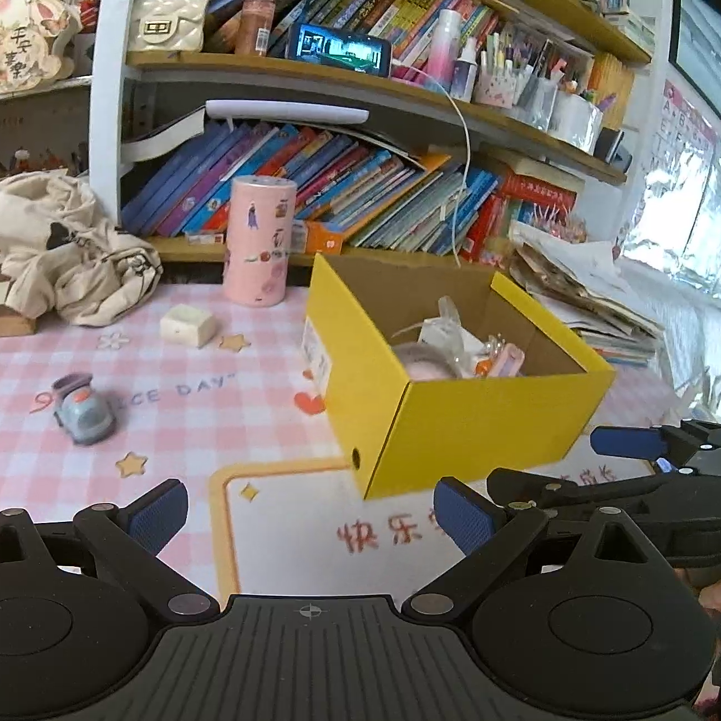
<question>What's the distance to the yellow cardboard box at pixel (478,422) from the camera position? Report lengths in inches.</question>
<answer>roughly 11.2 in</answer>
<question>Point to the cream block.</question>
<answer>(188,326)</answer>
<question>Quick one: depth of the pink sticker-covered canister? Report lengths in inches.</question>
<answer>roughly 18.9 in</answer>
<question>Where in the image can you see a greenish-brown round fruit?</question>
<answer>not in the image</answer>
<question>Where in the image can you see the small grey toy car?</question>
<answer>(84,411)</answer>
